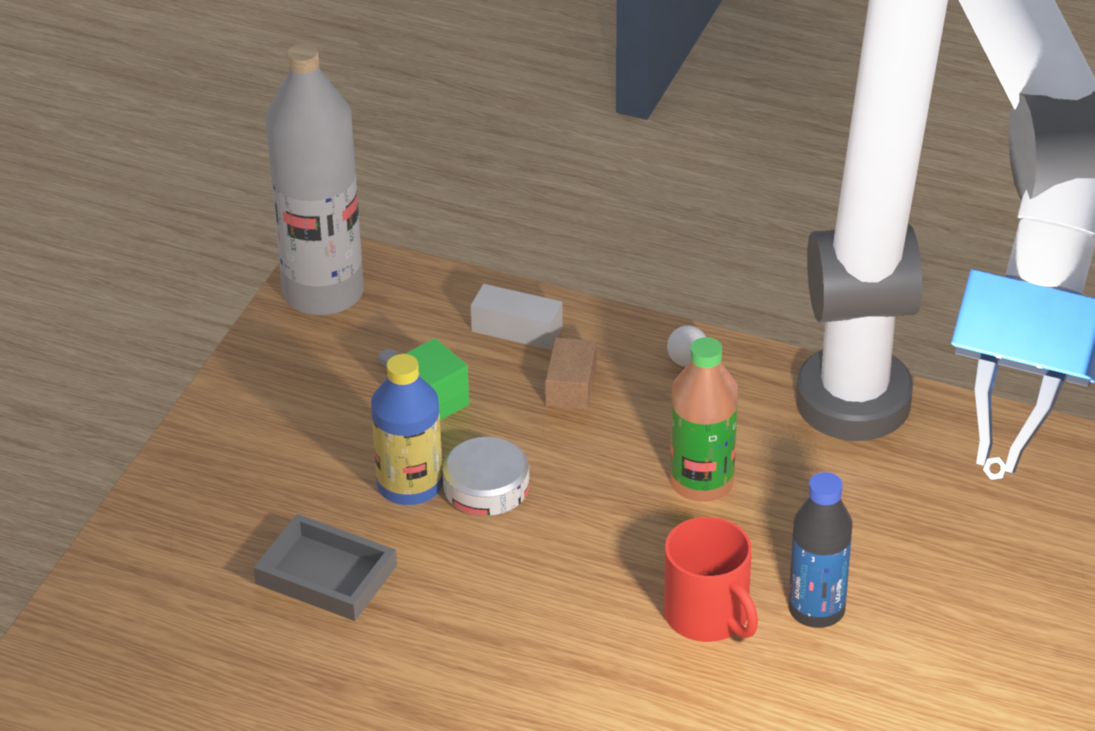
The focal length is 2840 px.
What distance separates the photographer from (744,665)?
264.8 centimetres

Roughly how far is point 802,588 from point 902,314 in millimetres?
314

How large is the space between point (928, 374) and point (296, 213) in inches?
51.45

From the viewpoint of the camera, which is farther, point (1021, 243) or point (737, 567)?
point (737, 567)

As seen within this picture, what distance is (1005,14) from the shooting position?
7.520 ft

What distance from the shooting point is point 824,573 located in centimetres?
263.3

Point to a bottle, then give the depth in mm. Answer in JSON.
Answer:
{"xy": [406, 435], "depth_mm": 2750}

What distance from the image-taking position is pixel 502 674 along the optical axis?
104.08 inches

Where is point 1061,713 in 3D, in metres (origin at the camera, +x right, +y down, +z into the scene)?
(0.470, 0.319, 2.599)

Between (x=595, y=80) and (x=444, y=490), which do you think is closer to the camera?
(x=444, y=490)

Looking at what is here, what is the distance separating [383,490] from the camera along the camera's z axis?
110.83 inches

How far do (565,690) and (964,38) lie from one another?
2.21 m

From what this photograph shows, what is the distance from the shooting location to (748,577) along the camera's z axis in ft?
8.69

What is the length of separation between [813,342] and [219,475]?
137.6 cm

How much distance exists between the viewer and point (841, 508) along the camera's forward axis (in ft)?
8.55

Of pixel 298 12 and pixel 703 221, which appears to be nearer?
pixel 703 221

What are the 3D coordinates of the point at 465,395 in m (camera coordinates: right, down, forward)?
(-0.084, 0.031, 2.910)

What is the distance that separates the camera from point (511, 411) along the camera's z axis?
114.70 inches
